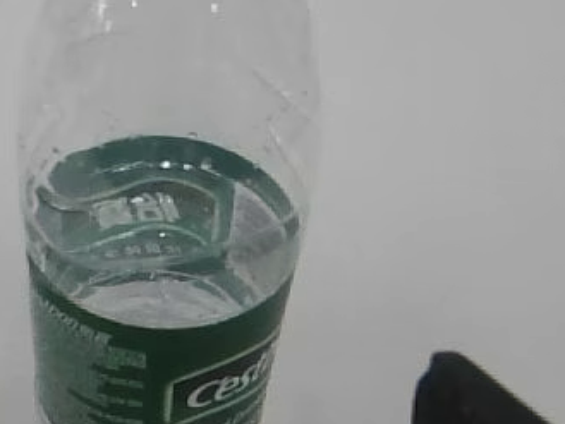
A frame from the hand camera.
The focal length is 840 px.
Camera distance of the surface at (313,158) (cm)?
around 33.4 centimetres
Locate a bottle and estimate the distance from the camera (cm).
(165,261), 15.7 centimetres
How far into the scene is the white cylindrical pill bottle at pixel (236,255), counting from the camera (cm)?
I can't see the white cylindrical pill bottle here.
